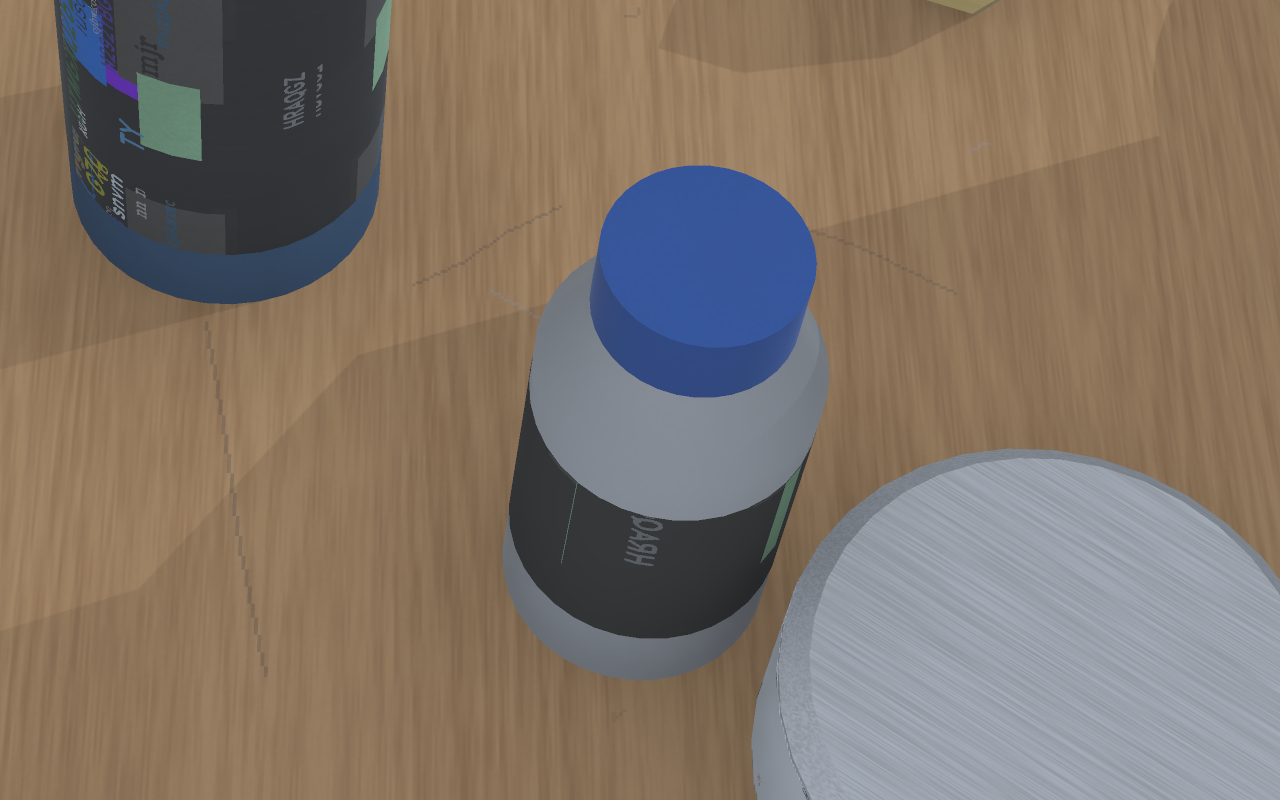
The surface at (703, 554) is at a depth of 42.1 cm.
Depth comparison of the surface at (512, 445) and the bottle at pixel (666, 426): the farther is the surface at (512, 445).
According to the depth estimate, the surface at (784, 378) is 40.1 cm from the camera.
